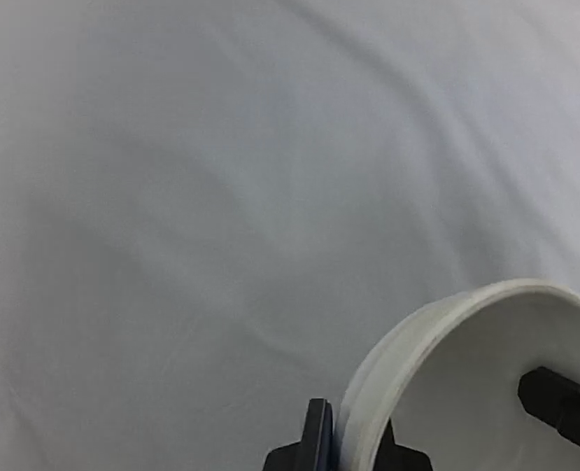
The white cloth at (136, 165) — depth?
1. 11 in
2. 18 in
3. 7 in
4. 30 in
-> 3.
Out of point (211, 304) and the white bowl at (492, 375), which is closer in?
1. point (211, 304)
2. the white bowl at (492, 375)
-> 2.
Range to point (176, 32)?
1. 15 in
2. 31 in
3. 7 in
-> 3.
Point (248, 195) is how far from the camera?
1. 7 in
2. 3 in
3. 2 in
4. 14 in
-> 1.
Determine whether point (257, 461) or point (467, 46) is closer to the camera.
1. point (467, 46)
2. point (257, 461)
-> 2.
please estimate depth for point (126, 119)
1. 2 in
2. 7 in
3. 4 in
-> 2.
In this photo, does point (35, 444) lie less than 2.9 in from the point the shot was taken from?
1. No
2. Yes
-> 1.
